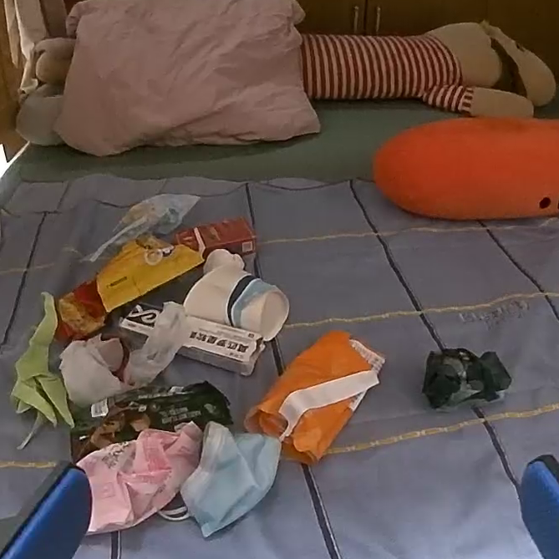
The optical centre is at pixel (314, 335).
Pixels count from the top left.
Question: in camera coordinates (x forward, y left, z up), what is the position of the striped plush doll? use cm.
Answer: (106.8, -26.2, 57.4)

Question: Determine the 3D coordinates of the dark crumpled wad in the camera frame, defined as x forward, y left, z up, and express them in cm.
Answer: (42.4, -12.9, -5.2)

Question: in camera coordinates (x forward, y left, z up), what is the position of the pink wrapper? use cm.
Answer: (32.3, 12.0, -10.8)

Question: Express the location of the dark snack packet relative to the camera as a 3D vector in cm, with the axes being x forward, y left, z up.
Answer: (39.5, 12.8, -7.4)

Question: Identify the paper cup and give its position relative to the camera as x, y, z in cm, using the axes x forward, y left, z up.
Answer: (50.0, 7.0, 1.9)

